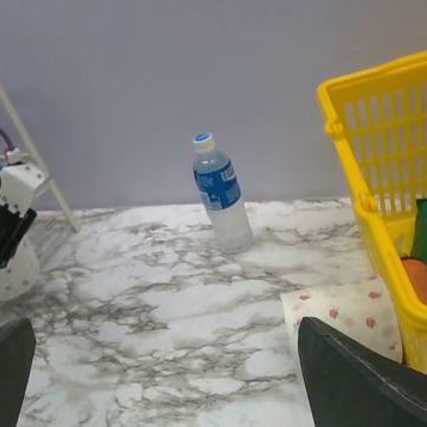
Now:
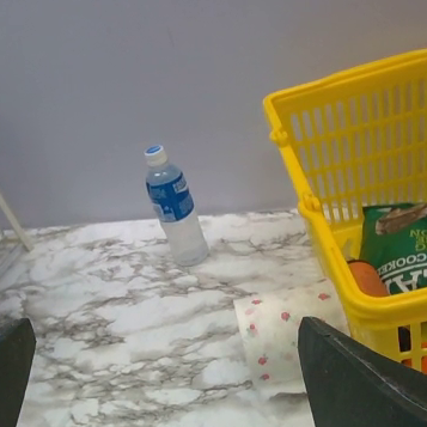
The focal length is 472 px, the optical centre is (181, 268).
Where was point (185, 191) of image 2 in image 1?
[233, 180]
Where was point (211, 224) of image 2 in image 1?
[256, 211]
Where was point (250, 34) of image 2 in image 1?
[306, 17]
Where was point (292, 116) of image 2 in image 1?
[347, 105]
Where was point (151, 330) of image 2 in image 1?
[194, 318]
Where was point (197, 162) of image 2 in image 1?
[245, 148]
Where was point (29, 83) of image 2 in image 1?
[79, 66]
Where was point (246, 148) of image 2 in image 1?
[297, 136]
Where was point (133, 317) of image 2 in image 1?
[177, 304]
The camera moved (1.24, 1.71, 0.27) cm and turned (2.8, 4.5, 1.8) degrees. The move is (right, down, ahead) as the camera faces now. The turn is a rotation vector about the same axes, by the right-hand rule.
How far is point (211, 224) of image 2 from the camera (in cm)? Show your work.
Same point in image 1: (256, 211)
Lens distortion: small
Without the rotation = (256, 211) rotated by (-2.8, -4.5, -1.8) degrees = (217, 233)
Disparity in y = 233 − 224 = 9 px, too small to triangulate
Estimated depth ≈ 89.1 cm
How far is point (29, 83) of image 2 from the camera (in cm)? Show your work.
Same point in image 1: (79, 66)
Lens distortion: small
Without the rotation = (79, 66) rotated by (-2.8, -4.5, -1.8) degrees = (36, 93)
Disparity in y = 93 − 83 = 10 px
Pixels from centre = 93 − 268 = -175 px
Depth = (focal length × move down − pixels from centre × move ahead) / disparity = (472 × 1.71 − (-175) × 0.27) / 10 = (807.12 − (-47.25)) / 10 = 854.37 / 10 = 85.4 cm
